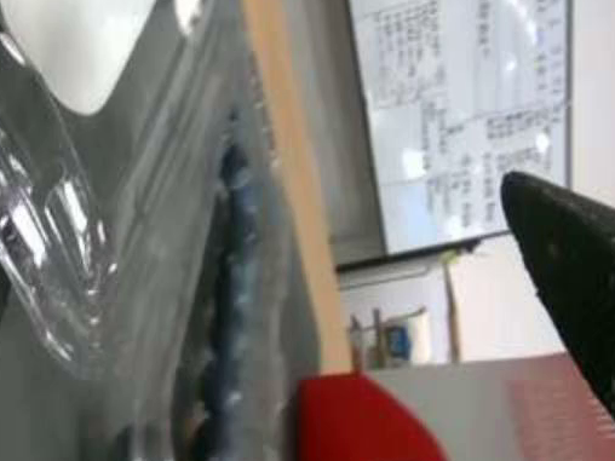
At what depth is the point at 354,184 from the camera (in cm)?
332.8

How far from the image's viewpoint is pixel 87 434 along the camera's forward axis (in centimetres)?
15.6

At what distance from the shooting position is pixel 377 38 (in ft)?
8.587

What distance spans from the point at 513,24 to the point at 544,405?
2434 millimetres

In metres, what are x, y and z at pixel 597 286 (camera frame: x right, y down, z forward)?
(0.044, 0.006, 0.101)

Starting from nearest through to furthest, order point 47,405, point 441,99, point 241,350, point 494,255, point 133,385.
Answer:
point 47,405, point 133,385, point 241,350, point 441,99, point 494,255

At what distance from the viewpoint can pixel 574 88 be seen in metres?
2.801

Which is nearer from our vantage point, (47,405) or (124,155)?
(47,405)

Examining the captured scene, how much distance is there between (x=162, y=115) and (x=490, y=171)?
2909 millimetres

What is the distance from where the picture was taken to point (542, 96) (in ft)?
9.153

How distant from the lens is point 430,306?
11.011 ft

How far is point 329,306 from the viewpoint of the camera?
2.422 ft

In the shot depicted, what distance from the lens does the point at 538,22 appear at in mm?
2612

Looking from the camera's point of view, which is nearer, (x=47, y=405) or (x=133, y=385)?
(x=47, y=405)

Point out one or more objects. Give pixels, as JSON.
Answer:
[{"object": "white oblong sticker", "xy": [102, 6]}]

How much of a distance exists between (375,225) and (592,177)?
1.056 meters

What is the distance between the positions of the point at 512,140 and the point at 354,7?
3.007 ft

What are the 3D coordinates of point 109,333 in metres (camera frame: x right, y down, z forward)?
(-0.059, 0.023, 0.172)
